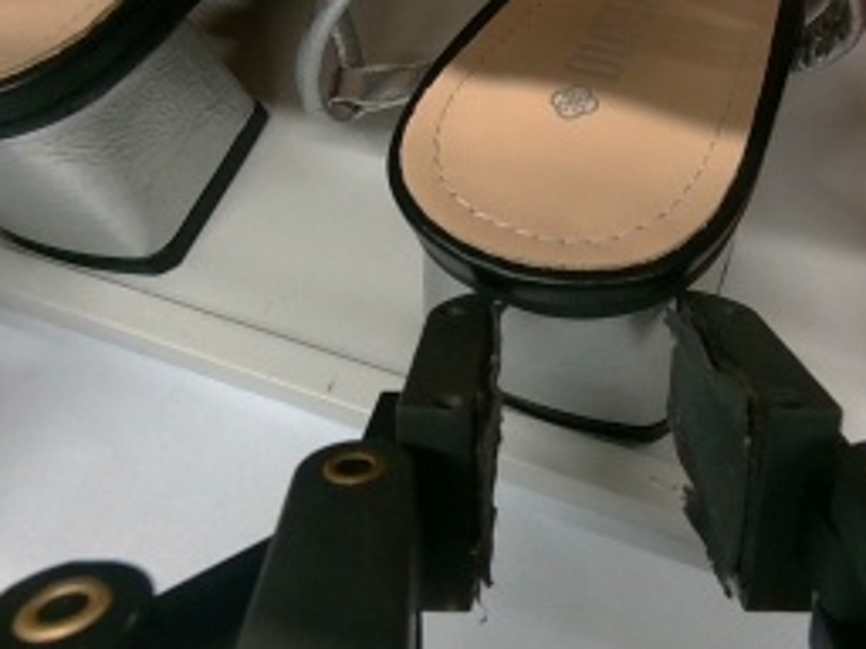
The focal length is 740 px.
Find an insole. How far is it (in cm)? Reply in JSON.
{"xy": [576, 133], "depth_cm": 8.8}
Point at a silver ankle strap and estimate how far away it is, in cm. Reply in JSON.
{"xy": [356, 89], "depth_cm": 16.4}
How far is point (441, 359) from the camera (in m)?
0.076
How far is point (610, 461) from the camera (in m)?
0.131
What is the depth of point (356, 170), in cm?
16.9
